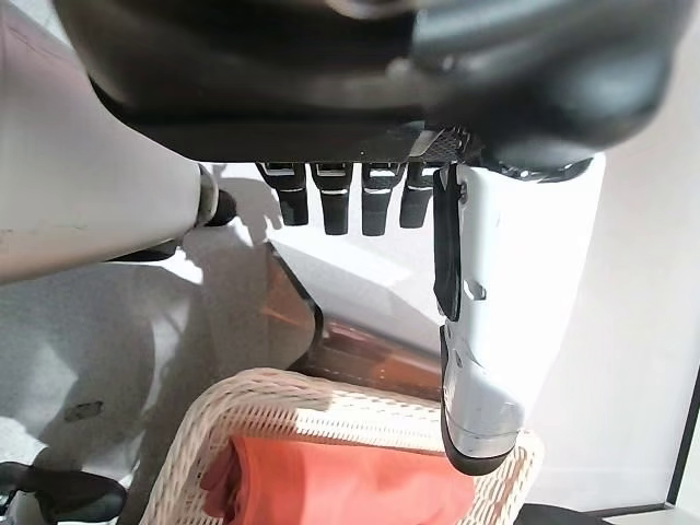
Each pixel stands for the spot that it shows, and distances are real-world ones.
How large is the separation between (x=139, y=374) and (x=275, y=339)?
0.214 meters

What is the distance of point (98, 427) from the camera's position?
1.715 feet

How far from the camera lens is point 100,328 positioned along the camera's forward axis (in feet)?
1.729

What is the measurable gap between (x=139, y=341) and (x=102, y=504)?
219mm

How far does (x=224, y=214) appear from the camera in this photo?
1.964ft

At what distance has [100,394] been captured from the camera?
1.719 feet

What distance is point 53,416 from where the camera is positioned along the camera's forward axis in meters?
0.497

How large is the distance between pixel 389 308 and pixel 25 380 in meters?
0.599

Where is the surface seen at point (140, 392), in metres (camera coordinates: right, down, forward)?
(-0.339, 0.209, 0.550)

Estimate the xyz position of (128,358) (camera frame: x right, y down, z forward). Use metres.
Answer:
(-0.354, 0.155, 0.543)

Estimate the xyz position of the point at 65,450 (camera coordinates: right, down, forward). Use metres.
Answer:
(-0.420, 0.275, 0.503)

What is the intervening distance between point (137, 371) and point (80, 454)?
13.1 centimetres

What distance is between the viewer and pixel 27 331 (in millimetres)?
487

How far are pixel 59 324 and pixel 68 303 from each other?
3.1 cm

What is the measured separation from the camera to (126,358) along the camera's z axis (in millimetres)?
542

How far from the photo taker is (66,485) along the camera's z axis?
0.479 metres

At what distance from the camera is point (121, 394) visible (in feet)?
1.763

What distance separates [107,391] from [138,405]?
4.9cm
